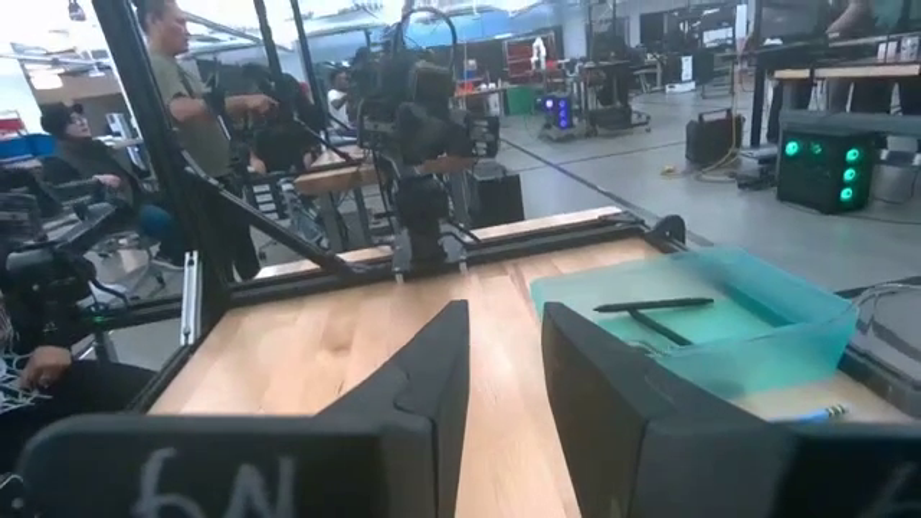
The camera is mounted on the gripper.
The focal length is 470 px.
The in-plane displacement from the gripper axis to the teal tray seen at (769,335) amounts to 249 millimeters right and 140 millimeters down.
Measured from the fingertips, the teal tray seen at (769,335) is 375 millimeters away.
